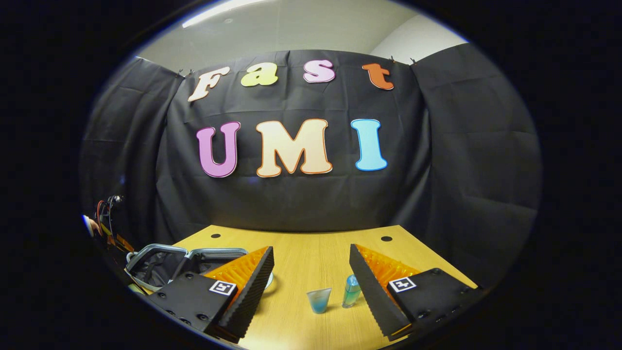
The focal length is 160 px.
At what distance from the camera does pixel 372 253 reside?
4.64 inches

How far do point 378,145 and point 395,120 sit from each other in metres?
0.243

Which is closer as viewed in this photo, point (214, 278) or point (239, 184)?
point (214, 278)

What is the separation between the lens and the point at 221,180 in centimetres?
77.5

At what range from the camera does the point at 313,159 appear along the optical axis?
78.9 centimetres

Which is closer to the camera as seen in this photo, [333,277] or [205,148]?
[333,277]

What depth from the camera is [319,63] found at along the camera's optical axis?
80.2 cm

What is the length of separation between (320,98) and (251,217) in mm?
873

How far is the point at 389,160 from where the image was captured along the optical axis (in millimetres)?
800

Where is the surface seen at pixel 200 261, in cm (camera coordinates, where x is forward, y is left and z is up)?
(40.9, 43.0, -35.8)

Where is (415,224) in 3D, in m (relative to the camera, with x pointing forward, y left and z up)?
(0.843, -0.708, -0.340)

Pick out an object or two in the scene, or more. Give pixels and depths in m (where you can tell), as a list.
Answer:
- table [301,248]: 0.662 m
- suitcase [155,260]
- small blue-tinted tube [318,301]
- small blue bottle [350,290]: 0.249 m

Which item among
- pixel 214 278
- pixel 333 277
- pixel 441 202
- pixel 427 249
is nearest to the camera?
pixel 214 278

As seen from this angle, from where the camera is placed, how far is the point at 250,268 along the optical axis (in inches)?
3.95

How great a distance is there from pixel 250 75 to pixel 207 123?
480 mm

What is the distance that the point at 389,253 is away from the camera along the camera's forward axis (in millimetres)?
558

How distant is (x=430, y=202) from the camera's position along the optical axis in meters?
0.821

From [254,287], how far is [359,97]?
1.035m
